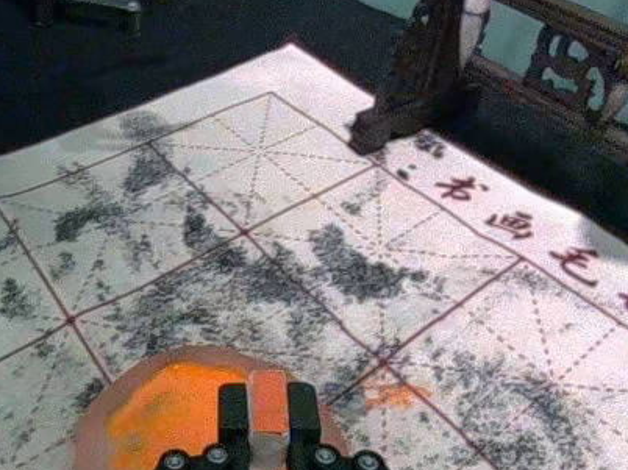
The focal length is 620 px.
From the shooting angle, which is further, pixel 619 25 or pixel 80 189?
pixel 80 189

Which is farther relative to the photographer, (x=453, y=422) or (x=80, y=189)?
(x=80, y=189)

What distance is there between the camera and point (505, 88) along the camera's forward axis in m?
0.34

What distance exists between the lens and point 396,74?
354 mm

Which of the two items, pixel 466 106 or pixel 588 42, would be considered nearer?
pixel 588 42

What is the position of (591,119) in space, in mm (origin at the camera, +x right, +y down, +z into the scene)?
(130, -55, 306)

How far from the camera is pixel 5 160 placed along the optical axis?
34.5cm

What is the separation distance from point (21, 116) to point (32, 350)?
7.42 inches

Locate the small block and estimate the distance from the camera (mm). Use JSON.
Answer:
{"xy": [271, 406], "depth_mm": 155}

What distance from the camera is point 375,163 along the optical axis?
0.37m

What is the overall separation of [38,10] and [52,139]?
118 mm

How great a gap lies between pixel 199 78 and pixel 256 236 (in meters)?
0.16

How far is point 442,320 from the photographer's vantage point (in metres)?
0.29

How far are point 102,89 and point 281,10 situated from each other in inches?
7.19

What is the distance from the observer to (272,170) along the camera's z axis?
0.36 meters

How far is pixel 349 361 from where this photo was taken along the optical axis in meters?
0.27

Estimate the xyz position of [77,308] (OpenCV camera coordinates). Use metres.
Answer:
(-0.109, 0.034, 0.274)

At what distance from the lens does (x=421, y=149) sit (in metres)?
0.38
